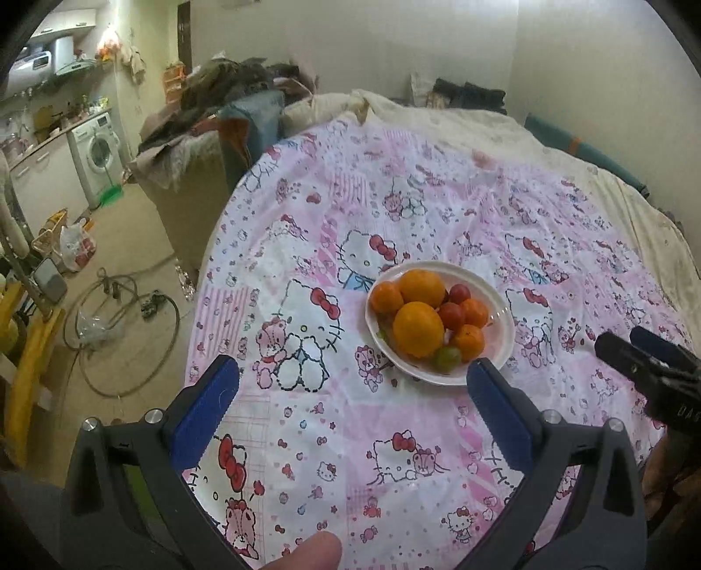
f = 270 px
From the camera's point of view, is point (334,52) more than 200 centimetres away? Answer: no
